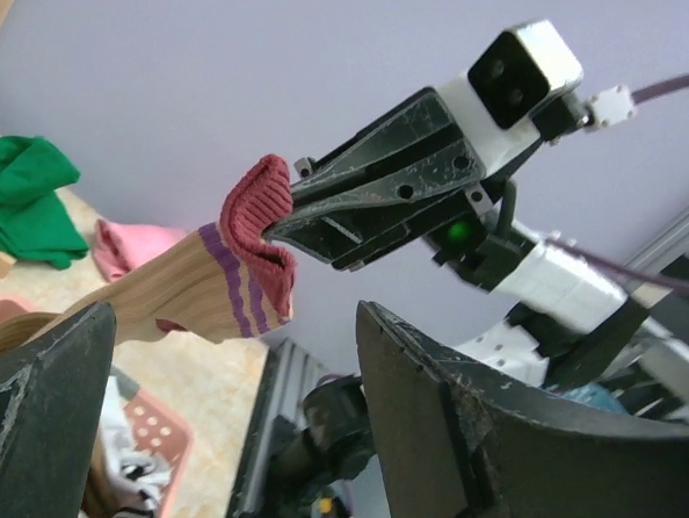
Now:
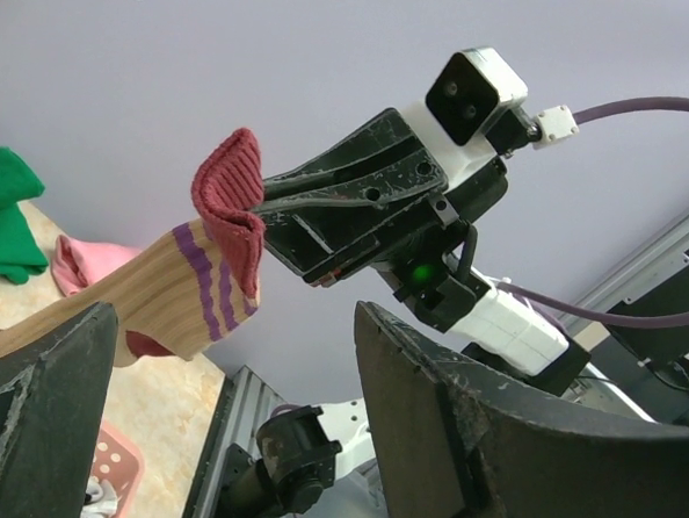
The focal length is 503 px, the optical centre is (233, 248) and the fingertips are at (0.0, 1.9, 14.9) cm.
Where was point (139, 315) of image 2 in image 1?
[169, 306]
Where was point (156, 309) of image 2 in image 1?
[185, 302]
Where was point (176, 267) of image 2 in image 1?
[204, 265]
